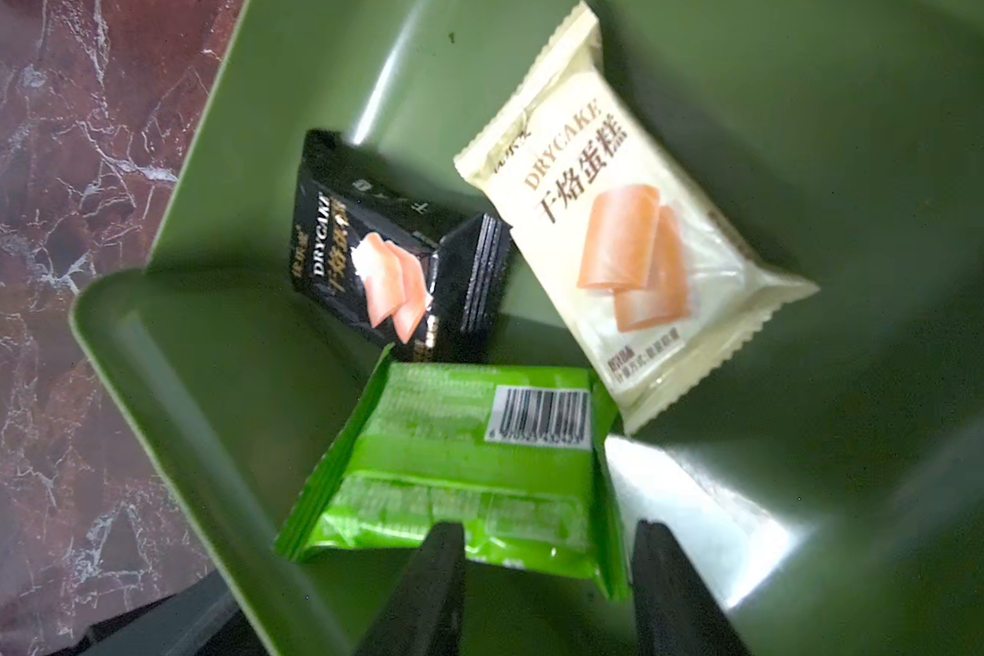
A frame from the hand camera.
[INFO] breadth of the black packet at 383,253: 44 mm.
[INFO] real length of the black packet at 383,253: 73 mm.
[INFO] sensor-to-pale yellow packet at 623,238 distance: 120 mm.
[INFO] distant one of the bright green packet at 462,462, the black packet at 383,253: The black packet.
